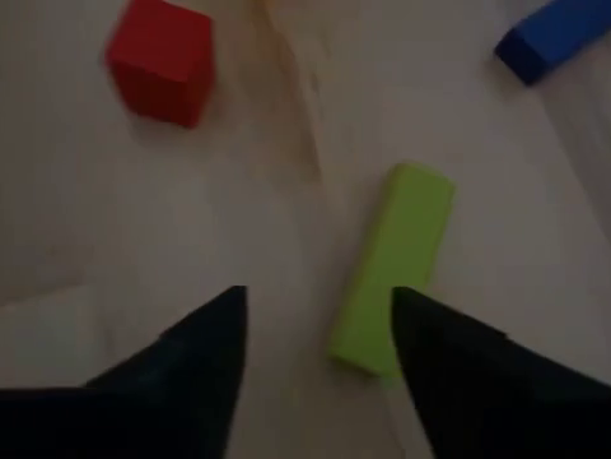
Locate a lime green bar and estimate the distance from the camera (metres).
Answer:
[395, 267], 0.147 metres

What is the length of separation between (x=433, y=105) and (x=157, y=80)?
0.115 meters

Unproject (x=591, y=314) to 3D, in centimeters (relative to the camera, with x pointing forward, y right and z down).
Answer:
(16.3, 11.0, 3.3)

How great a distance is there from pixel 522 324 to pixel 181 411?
0.468 feet

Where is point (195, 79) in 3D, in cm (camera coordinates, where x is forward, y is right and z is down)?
(14.0, -3.8, -5.1)

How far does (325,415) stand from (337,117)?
0.113 m

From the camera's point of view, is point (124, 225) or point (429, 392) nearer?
point (429, 392)

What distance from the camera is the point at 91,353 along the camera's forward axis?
13.1 centimetres

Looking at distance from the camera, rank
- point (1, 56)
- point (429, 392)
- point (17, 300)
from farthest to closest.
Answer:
point (1, 56), point (17, 300), point (429, 392)

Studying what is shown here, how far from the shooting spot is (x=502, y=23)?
0.202 metres

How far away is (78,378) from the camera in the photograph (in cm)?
12.8

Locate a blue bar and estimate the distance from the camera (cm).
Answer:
(567,31), 18.3 cm

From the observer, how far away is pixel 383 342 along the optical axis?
139mm

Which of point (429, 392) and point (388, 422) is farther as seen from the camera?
point (388, 422)

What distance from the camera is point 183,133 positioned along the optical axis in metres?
0.159

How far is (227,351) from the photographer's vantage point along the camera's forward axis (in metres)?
0.079

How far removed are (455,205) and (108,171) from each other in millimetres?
135

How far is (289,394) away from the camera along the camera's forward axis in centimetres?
13.7

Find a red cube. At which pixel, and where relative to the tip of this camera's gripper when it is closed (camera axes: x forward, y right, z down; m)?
[164, 63], offset (0.022, -0.050, -0.073)

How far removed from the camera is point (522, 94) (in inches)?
7.50
